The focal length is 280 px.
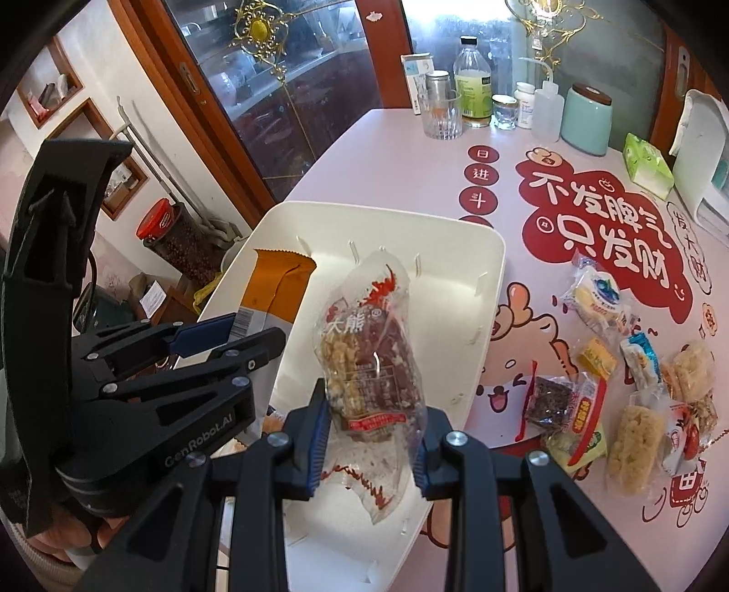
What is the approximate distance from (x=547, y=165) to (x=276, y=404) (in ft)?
1.731

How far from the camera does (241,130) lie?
775mm

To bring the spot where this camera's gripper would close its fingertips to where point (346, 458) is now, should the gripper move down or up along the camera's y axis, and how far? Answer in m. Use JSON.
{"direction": "down", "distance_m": 0.023}

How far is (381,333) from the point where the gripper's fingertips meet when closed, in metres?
0.041

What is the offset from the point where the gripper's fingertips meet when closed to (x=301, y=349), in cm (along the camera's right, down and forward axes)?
(-6.8, 0.1, 15.7)

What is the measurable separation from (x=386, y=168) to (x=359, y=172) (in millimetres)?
45

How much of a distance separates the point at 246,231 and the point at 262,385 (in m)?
1.297

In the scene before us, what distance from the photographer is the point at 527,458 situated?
0.063 metres

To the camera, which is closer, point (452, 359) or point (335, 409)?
point (335, 409)

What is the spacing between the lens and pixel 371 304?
10.9 centimetres

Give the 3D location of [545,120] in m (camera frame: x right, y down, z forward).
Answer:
(0.340, -0.366, 0.348)

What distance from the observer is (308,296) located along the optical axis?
12.37 inches

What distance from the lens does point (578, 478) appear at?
0.535ft

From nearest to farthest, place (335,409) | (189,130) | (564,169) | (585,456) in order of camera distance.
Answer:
(335,409)
(585,456)
(564,169)
(189,130)

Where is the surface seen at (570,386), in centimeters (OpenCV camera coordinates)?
(18.3, 6.6, 19.5)

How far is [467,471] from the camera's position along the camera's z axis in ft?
0.204

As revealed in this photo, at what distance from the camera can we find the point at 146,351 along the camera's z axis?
0.119 m

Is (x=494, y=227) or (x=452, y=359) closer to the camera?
(x=452, y=359)

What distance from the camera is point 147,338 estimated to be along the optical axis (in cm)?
12.0

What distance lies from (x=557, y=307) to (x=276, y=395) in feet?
1.011

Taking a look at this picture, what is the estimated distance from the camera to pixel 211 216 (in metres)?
1.206

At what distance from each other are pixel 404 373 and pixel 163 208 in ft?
4.015

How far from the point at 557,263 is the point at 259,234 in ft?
1.102

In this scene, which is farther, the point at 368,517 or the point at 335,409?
the point at 368,517

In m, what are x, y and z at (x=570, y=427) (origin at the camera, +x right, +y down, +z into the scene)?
(0.169, 0.095, 0.171)

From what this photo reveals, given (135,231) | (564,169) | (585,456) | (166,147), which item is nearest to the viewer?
(585,456)

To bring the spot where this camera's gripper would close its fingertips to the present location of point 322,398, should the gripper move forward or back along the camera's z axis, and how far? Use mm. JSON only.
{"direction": "back", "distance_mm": 28}
